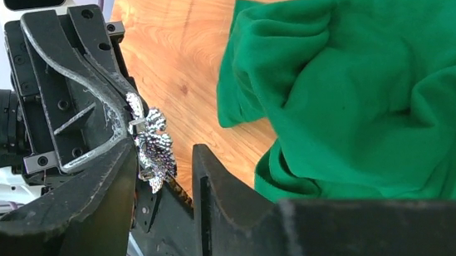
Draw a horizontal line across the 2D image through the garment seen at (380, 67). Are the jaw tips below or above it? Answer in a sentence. The jaw tips appear below the garment seen at (380, 67) in the 2D image.
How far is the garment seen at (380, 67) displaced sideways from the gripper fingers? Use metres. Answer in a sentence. The side-to-side move that centers the gripper on the garment seen at (380, 67) is 0.130 metres right.
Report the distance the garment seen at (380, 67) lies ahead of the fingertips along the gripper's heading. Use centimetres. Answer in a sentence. Counting only the direction the gripper points, the garment seen at (380, 67) is ahead of the jaw tips by 7.5 centimetres.
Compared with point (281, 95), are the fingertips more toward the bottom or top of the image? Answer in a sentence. The fingertips are nearer the bottom of the image than point (281, 95).
